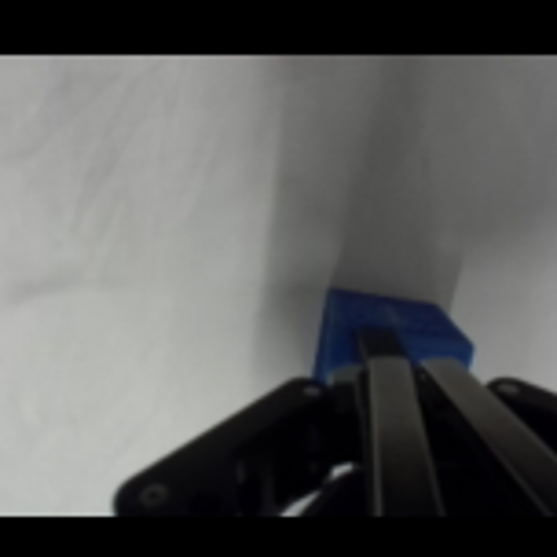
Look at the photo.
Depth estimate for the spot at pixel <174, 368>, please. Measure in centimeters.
22.4 cm
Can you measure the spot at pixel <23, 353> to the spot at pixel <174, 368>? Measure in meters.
0.077 m
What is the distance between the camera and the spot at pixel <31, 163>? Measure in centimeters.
20.9 cm
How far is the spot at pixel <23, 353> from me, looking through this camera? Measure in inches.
9.0 in
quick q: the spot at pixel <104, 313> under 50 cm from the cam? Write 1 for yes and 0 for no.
1
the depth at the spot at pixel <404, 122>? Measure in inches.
7.6 in
